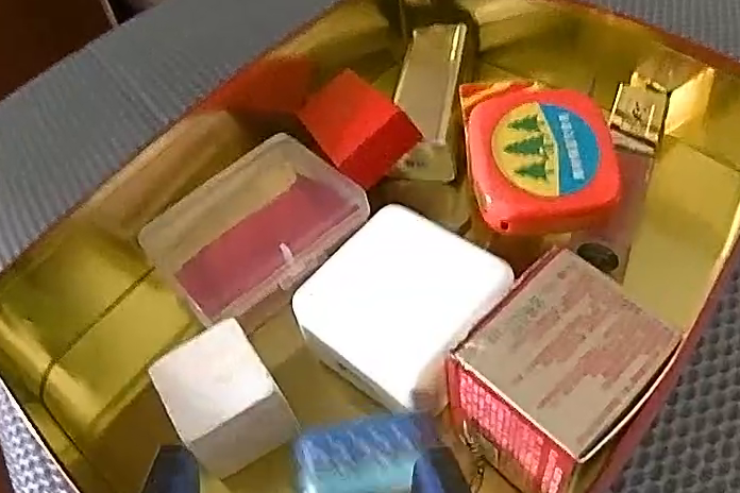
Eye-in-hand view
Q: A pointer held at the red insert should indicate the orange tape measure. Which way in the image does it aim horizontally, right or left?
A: Right
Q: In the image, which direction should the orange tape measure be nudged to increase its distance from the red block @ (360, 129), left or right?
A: Right
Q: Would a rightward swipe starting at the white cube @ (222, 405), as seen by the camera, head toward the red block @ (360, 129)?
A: Yes
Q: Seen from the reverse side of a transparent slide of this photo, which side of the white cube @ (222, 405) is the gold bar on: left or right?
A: Left
